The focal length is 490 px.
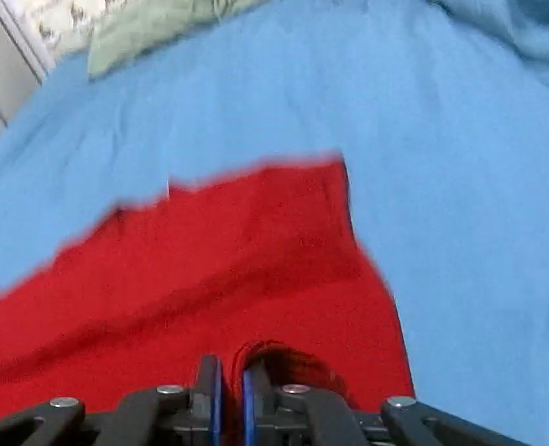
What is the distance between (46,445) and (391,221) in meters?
0.358

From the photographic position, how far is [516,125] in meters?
0.420

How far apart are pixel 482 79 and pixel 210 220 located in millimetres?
338

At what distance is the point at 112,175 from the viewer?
0.697 metres

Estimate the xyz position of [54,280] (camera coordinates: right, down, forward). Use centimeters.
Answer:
(-25.6, 6.5, 52.1)

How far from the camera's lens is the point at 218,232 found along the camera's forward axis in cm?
46.6

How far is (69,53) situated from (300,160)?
1.539m

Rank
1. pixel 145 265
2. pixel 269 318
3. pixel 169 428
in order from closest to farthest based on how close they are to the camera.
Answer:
pixel 169 428 < pixel 269 318 < pixel 145 265

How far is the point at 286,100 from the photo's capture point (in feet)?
2.152

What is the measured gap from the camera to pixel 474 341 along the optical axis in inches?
11.10

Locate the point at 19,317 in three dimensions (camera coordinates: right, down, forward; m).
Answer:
(-0.288, 0.104, 0.487)

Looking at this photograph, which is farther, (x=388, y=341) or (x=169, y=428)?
(x=388, y=341)

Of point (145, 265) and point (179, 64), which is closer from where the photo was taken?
point (145, 265)

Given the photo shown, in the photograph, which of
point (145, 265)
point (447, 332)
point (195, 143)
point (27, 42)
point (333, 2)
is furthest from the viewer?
point (27, 42)

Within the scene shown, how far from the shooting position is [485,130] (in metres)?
0.434

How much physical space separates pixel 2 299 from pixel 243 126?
39.1 cm

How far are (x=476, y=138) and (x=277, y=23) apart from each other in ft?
2.249

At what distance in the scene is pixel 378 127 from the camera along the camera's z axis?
0.514 meters

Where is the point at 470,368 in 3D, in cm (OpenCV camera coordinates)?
(12.1, 8.6, 26.9)

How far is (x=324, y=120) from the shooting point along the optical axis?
57.0 centimetres

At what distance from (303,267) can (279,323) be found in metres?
0.052

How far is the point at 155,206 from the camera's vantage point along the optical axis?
1.843 feet

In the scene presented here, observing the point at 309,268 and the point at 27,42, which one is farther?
the point at 27,42
